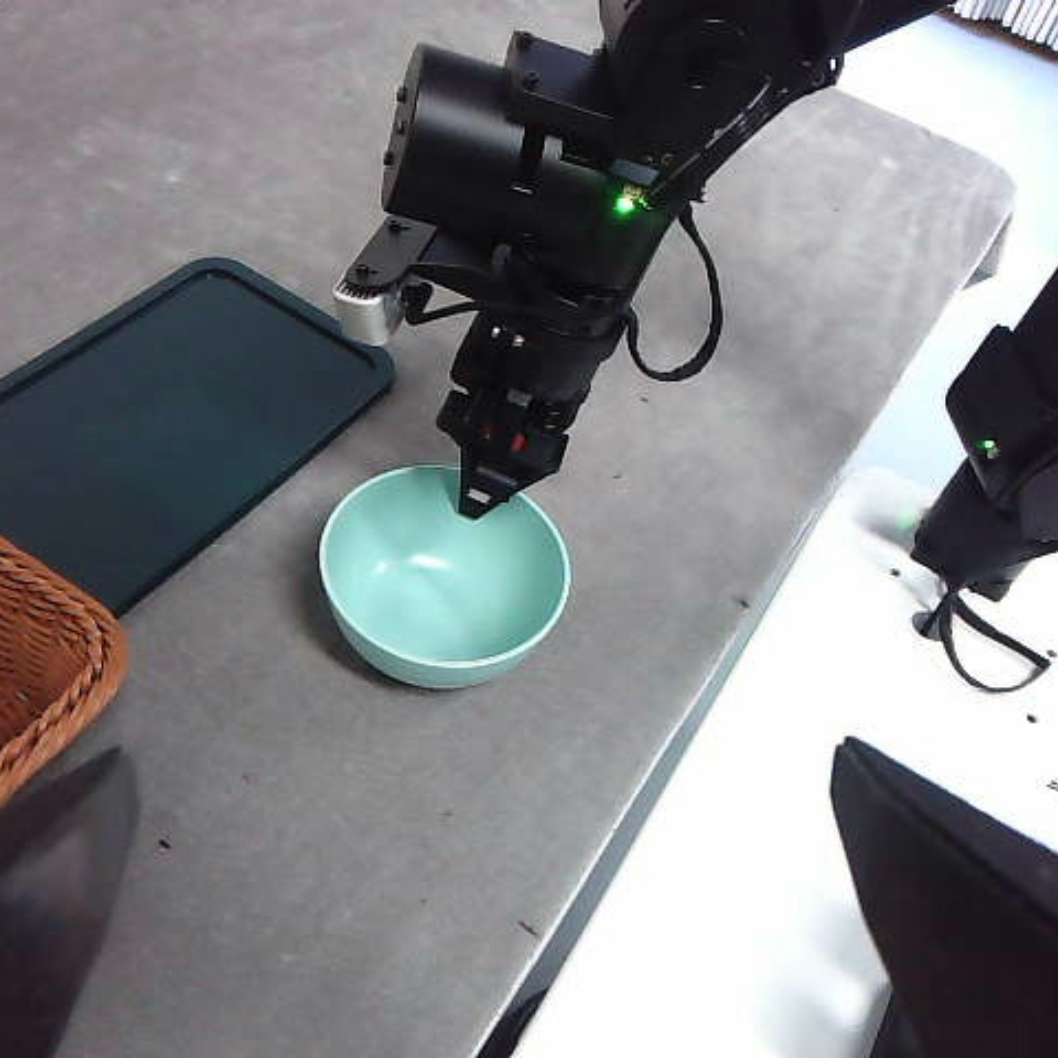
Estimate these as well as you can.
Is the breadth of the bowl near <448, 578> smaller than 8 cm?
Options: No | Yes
No

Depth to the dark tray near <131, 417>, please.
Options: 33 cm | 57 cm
57 cm

